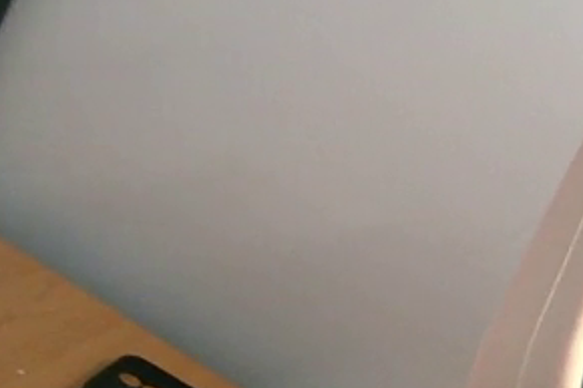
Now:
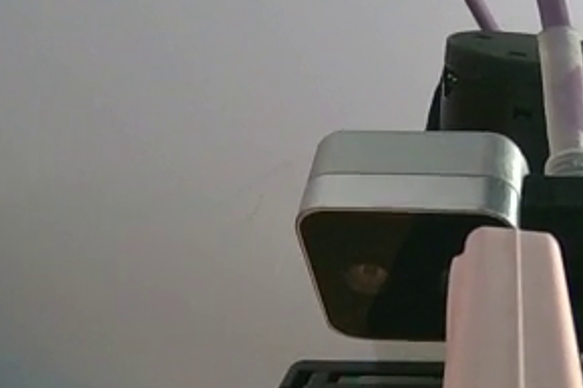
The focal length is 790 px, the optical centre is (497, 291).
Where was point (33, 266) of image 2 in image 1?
[347, 305]
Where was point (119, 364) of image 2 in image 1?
out of view
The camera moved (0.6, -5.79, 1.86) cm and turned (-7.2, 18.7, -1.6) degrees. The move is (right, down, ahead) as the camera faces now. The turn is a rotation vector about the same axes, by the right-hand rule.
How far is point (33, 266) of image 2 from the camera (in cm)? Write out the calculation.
Same point in image 1: (347, 305)
Lens distortion: too large to triangulate
Depth by eye ~ 59.1 cm
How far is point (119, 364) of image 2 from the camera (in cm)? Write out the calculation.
Same point in image 1: out of view, so can't triangulate
Depth by eye ~ 63.0 cm
